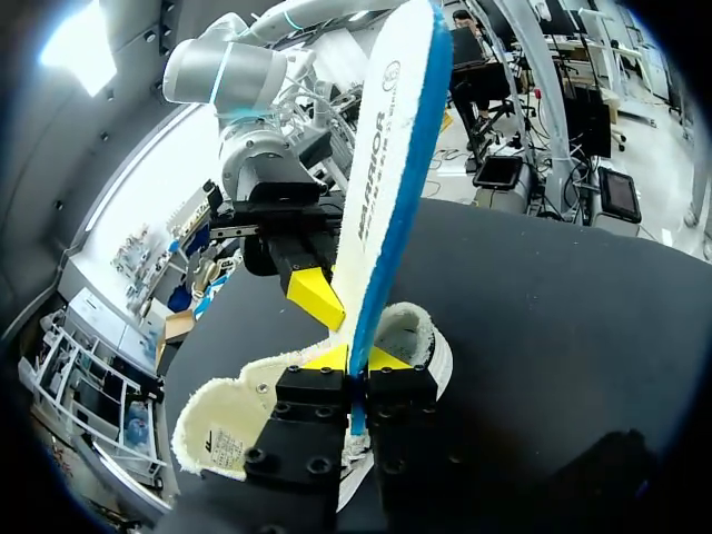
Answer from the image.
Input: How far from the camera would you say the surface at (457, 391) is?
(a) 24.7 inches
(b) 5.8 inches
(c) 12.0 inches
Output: b
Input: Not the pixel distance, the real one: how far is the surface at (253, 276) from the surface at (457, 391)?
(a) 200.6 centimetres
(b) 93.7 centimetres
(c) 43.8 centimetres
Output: c
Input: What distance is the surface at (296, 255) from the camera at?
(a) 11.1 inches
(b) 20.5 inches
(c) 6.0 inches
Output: c
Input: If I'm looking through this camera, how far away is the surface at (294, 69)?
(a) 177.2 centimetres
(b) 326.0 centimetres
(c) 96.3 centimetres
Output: c
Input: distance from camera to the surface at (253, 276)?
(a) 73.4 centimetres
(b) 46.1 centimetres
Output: b
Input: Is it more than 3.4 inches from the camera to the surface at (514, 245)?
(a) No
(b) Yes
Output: b
